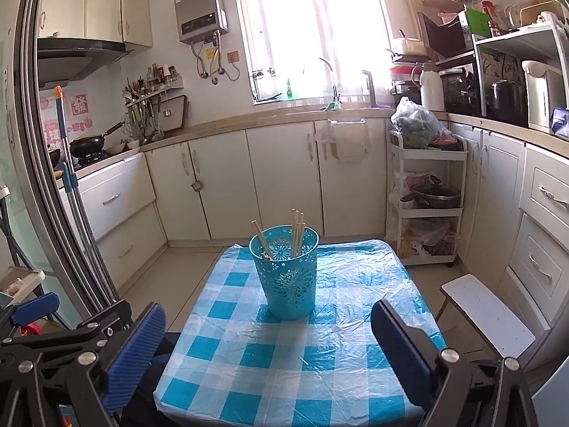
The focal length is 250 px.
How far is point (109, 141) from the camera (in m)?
1.703
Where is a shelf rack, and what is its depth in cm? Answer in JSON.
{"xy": [400, 154], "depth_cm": 93.8}
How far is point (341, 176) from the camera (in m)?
1.280
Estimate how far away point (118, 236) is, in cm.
128.2
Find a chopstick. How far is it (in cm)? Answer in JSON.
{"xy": [260, 234], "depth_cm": 50.3}
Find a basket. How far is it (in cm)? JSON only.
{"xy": [288, 280], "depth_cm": 43.5}
